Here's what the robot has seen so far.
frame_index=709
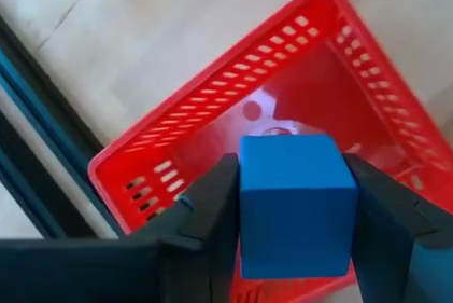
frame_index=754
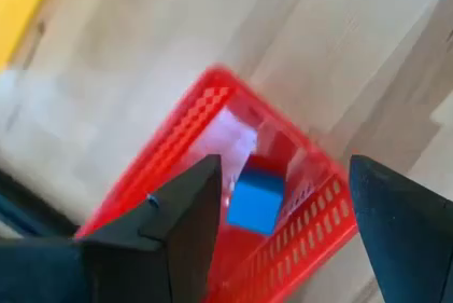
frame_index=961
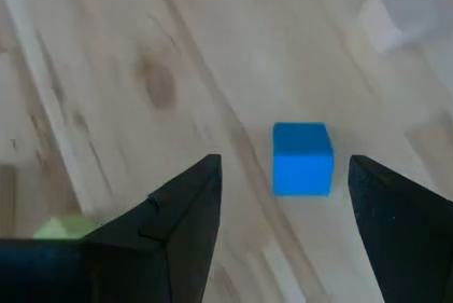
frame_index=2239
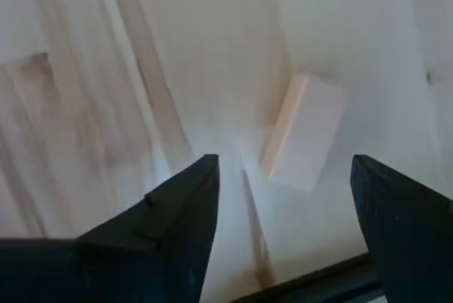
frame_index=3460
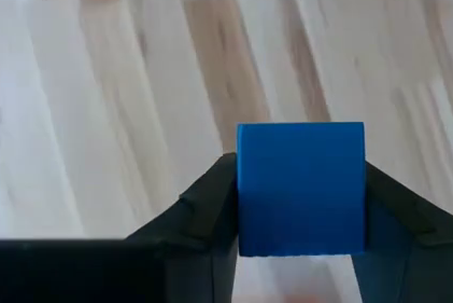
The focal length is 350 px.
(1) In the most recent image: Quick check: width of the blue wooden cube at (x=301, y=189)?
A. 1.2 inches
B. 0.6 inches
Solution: A.
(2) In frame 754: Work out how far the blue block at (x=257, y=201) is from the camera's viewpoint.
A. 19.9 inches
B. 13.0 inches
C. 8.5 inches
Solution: C.
